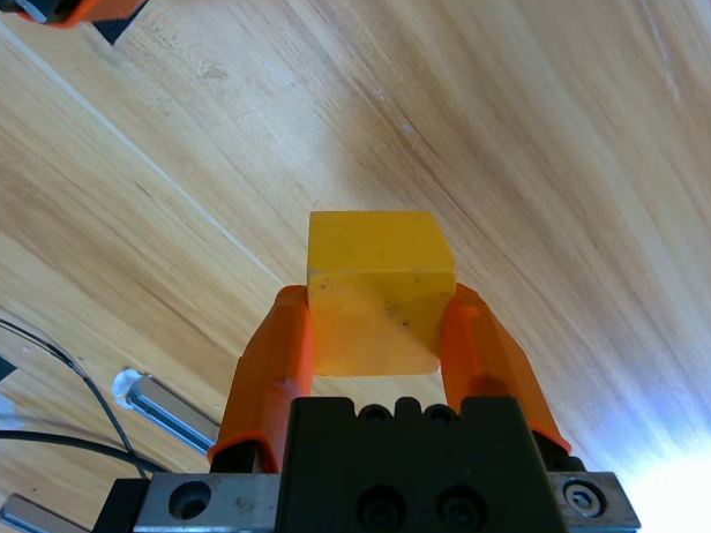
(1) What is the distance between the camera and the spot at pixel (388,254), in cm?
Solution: 12.9
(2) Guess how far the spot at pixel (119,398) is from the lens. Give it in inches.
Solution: 10.7
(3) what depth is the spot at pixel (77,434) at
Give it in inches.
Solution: 12.3
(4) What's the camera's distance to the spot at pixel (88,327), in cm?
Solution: 26.3
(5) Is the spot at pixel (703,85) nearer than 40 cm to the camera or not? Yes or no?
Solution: Yes
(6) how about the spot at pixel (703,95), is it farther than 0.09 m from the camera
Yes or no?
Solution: Yes
